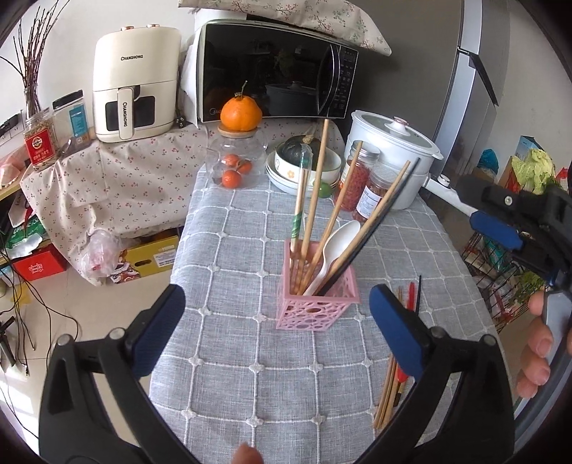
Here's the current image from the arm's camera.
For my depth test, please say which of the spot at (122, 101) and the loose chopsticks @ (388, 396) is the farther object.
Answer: That's the spot at (122, 101).
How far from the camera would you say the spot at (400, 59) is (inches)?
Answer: The spot at (400, 59) sits about 19.5in away.
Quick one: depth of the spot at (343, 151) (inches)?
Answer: About 28.3in.
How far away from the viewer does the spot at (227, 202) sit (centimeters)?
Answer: Maybe 42.6cm.
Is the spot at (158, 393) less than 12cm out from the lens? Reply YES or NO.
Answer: NO
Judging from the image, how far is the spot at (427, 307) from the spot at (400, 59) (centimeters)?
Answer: The distance is about 75.1cm.
